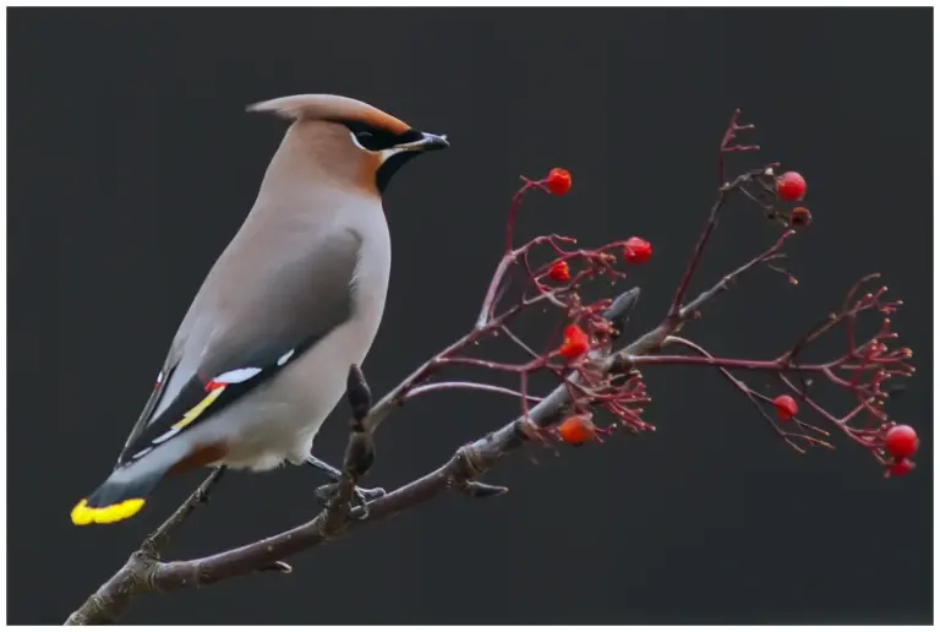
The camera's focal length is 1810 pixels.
Would the bird go between two walls 16 centimeters apart?
Answer: Yes
Between the bird @ (277, 308) and the branch @ (575, 386), how far is it, in centimeters? Round it. Reply in plain English.
Answer: Approximately 17 centimeters.
Before I go further, how long is the bird, in centimeters? Round it. Reply in plain English.
Answer: Around 19 centimeters long.
depth from camera for the bird
In centimeters, please. Round it. Reply in plain English.
Answer: Its depth is about 70 centimeters.
